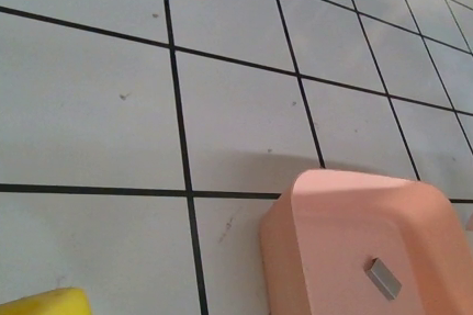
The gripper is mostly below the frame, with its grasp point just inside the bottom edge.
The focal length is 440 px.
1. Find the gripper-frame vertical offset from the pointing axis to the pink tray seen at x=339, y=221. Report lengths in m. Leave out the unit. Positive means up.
-0.091
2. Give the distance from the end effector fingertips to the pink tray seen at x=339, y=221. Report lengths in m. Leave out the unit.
0.189
